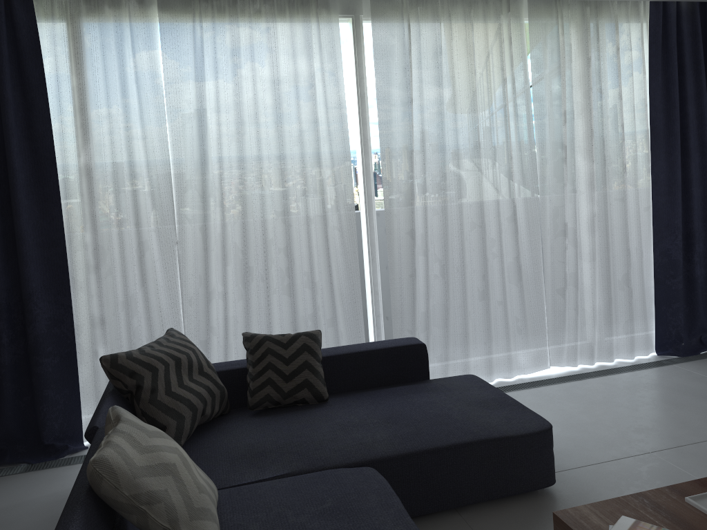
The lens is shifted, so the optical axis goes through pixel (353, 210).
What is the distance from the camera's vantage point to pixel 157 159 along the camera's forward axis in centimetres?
362

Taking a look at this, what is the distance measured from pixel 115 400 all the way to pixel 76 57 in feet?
6.53

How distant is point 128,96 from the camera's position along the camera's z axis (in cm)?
352

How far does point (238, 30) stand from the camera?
3.68 meters

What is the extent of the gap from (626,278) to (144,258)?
327cm

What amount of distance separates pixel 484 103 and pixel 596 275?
1463 mm

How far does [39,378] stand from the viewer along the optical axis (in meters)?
3.38

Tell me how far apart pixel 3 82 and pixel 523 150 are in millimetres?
3182

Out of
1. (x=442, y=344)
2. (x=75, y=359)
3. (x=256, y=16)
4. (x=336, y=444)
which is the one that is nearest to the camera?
(x=336, y=444)

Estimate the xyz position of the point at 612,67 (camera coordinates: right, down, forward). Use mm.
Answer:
(1821, -1005, 4296)

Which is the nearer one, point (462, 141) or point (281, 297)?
point (281, 297)

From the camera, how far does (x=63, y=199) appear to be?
3480 millimetres

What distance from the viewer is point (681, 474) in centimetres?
271

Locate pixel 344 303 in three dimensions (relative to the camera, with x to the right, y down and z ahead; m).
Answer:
(-0.06, 0.60, 3.92)

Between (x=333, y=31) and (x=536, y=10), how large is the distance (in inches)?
56.5

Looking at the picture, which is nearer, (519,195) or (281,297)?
(281,297)

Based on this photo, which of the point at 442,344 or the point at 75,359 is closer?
the point at 75,359

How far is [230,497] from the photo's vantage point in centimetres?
214

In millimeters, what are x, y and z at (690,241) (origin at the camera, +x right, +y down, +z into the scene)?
(2484, 226, 4500)

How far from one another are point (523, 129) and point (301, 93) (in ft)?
5.03

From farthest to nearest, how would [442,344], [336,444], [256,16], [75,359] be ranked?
1. [442,344]
2. [256,16]
3. [75,359]
4. [336,444]

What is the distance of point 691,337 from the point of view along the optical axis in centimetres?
454

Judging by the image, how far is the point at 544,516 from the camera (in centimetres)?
245
